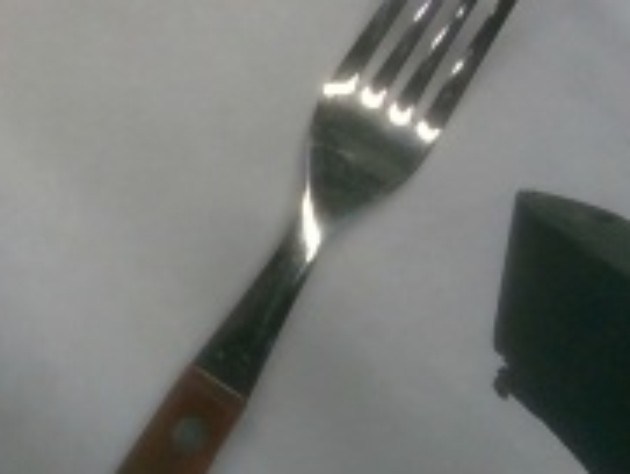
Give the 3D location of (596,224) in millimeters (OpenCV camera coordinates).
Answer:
(32, -2, 95)

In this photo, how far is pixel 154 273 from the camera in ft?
0.490

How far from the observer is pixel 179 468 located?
13.8 cm

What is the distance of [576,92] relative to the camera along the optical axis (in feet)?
0.541

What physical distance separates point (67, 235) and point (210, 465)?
0.174 feet

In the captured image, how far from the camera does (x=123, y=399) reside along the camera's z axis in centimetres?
14.7

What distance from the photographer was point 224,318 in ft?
0.487

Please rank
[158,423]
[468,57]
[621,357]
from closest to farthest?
[621,357] < [158,423] < [468,57]

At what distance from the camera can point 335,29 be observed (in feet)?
0.520

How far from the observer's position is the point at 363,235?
6.13 inches

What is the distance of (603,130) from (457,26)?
0.036 metres

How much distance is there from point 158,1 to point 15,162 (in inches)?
1.77

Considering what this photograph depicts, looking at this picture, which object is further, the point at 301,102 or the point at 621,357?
the point at 301,102

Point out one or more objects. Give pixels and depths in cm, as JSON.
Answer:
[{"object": "fork", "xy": [339, 182], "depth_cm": 15.3}]

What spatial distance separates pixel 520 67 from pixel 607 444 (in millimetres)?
94

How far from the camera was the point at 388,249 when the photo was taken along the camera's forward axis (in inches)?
6.17

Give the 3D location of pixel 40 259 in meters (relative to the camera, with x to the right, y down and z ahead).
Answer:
(-0.055, 0.005, 0.146)

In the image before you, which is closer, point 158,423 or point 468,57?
point 158,423
